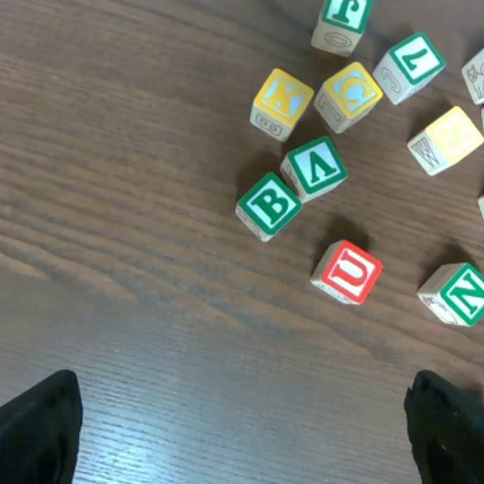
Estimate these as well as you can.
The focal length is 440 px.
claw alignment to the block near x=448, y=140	Right: 13.5 centimeters and up: 0.7 centimeters.
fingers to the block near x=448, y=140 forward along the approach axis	21.3 centimeters.
